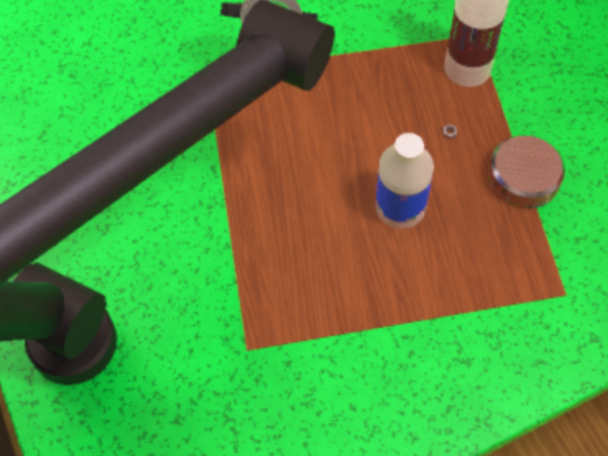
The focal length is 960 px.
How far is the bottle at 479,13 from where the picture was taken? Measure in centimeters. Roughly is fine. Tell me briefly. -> Approximately 107 centimeters.
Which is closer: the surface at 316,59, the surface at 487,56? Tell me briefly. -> It's the surface at 316,59.
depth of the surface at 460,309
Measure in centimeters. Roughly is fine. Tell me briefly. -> Around 106 centimeters.
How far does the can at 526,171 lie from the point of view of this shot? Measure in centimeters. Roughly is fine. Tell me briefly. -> Roughly 110 centimeters from the viewpoint.
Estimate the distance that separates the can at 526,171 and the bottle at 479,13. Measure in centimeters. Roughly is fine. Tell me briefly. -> 19 centimeters
